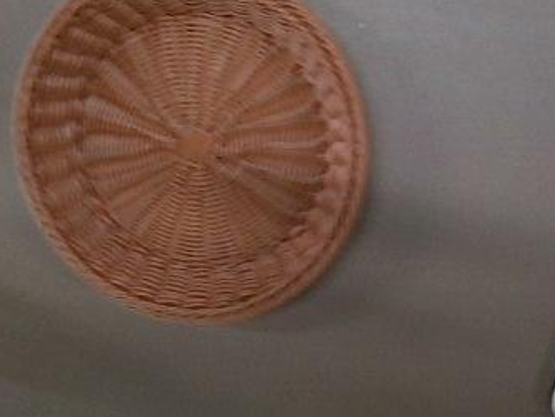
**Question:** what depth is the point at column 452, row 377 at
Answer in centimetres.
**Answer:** 58.3 cm

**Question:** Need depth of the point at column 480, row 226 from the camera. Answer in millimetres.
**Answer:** 550 mm

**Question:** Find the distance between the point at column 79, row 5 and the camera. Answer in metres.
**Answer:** 0.521 m

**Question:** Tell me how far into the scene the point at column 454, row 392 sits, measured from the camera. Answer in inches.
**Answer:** 23.0 in

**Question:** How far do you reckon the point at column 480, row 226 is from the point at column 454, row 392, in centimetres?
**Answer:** 16.1 cm

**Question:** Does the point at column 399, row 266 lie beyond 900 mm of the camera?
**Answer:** No

